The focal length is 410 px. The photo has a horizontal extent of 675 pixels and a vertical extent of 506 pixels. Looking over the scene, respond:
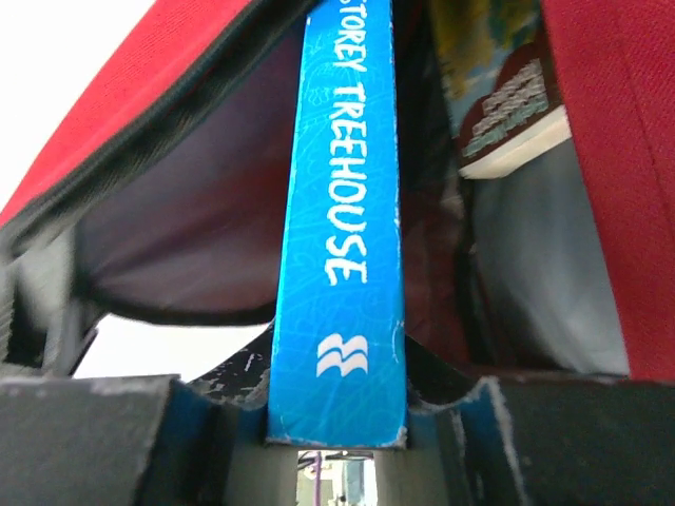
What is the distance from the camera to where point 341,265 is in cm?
7.2

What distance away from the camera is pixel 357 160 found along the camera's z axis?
0.266ft

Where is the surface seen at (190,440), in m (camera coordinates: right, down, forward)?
(-0.014, 0.016, 0.037)

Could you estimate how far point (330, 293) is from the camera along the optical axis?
70mm

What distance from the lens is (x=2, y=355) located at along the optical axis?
176 millimetres

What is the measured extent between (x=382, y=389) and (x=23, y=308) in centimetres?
18.3

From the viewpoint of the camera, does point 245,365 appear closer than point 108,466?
No

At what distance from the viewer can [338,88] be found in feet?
0.294

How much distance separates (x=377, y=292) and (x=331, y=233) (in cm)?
1.4

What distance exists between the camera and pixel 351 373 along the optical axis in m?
0.065

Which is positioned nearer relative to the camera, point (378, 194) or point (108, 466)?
point (108, 466)

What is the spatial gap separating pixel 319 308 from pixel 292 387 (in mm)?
13

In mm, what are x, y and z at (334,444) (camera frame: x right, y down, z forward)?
(-1, 27, 60)

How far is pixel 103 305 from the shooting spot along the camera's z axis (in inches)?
8.21

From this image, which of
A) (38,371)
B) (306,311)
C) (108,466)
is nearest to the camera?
(108,466)

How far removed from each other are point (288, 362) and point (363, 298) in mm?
16

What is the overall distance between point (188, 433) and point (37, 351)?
0.199 metres

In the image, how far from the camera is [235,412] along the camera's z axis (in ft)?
0.150

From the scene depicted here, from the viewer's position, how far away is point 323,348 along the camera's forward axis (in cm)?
6.6

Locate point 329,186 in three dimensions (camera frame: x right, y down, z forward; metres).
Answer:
(-0.002, -0.014, 0.078)

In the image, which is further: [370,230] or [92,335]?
[92,335]

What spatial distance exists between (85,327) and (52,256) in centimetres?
4.7

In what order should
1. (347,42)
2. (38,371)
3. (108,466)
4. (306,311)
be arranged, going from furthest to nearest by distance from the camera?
(38,371) → (347,42) → (306,311) → (108,466)
